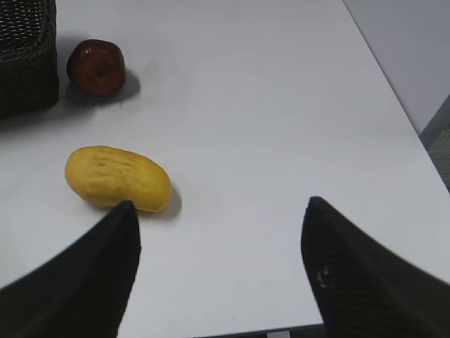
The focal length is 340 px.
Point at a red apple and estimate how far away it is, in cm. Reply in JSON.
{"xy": [95, 63], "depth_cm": 42.2}
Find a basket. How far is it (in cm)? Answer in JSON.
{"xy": [29, 72], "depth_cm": 38.5}
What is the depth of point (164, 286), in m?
0.32
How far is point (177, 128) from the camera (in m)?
0.43
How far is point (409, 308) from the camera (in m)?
0.06
